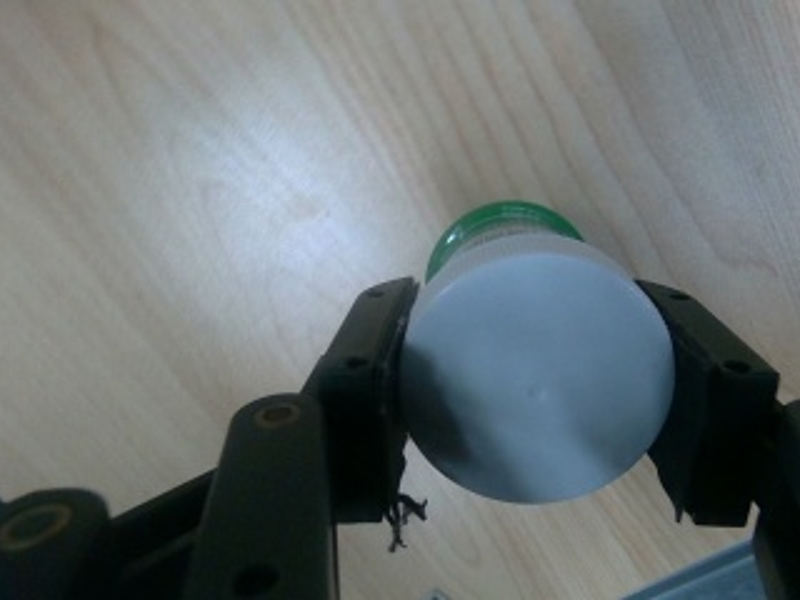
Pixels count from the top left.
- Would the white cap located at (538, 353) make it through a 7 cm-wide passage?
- yes
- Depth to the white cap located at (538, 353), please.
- 8 cm
